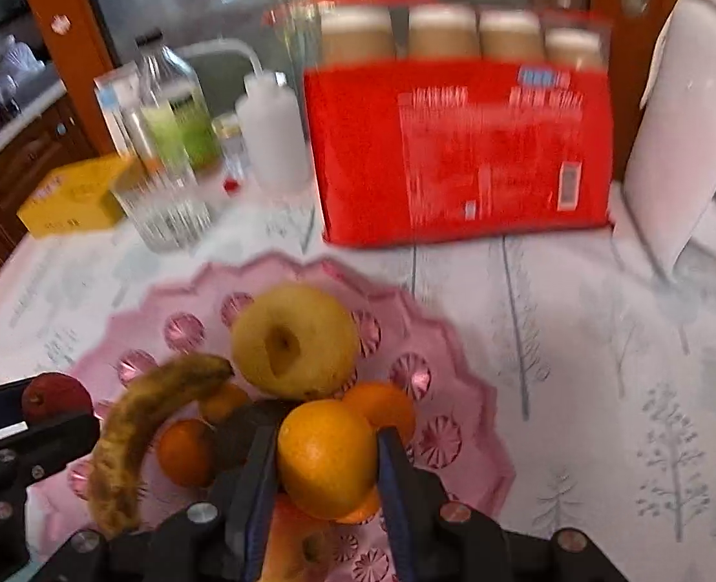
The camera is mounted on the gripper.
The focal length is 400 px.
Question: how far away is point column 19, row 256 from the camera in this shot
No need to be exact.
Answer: about 41 cm

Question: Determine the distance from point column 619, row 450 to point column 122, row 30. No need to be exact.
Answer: about 71 cm

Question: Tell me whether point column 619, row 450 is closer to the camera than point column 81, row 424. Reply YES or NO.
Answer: NO

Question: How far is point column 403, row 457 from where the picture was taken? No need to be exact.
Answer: about 10 cm

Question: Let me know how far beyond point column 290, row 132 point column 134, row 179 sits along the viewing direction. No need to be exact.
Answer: about 6 cm

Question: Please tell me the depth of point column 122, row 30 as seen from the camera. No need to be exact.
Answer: about 38 cm

